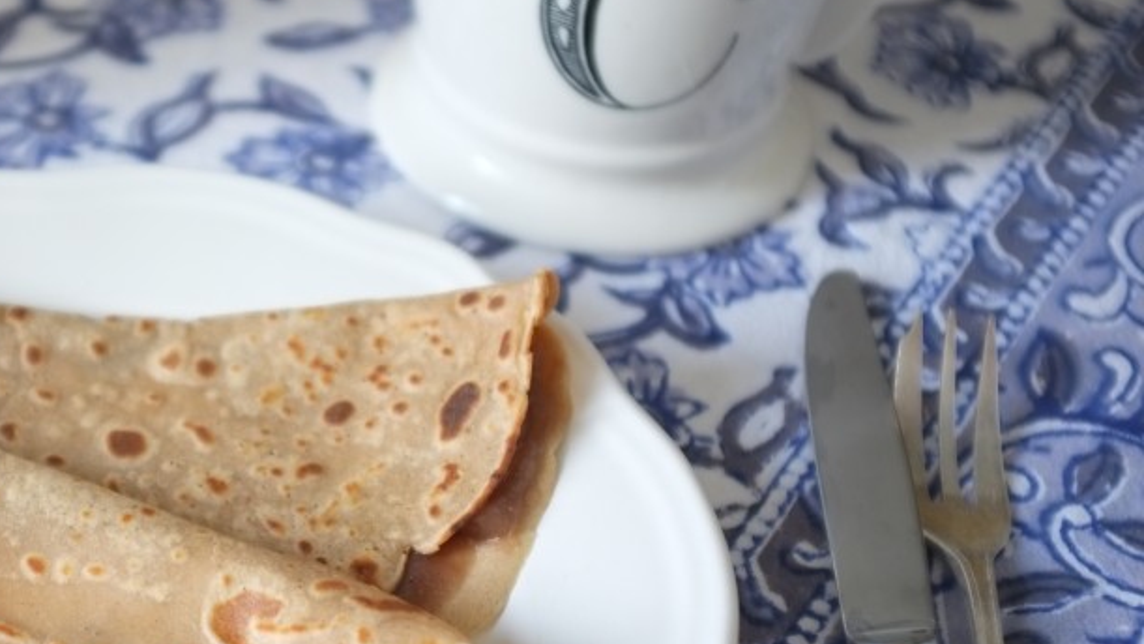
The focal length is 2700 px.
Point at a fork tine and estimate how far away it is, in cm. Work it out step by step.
Position in the image: (987, 427)
Edge pixels: (987, 319), (989, 506)
Size in pixels = √((989 - 987)² + (506 - 319)²) = 187 px
Physical size ≈ 3.9 cm
Distance = focal length · physical size / size in pixels = 2700 · 3.9 / 187 = 56.3 cm
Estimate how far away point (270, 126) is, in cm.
66.5
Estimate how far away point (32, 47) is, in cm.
68.6
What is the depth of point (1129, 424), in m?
0.587
